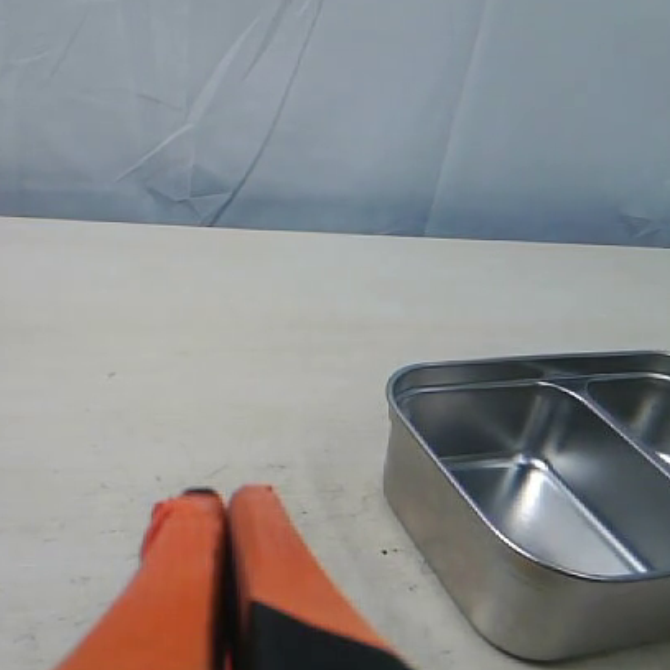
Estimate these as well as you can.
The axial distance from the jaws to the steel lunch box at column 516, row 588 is 16 cm.
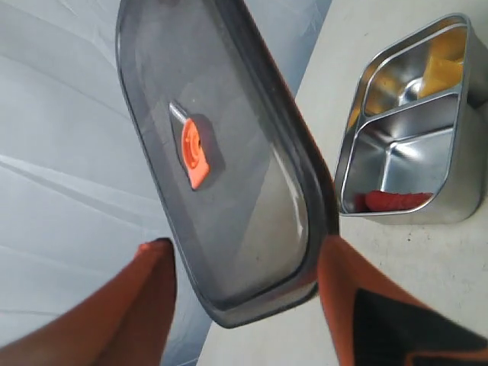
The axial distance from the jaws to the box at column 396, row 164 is 32 cm.
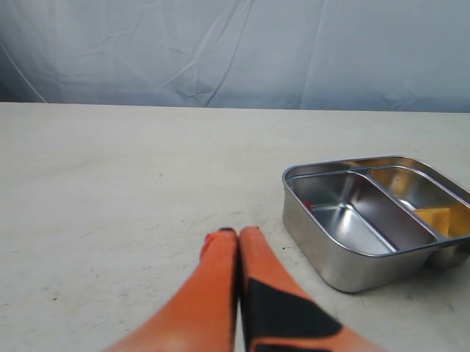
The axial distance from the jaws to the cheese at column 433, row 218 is 26 cm.
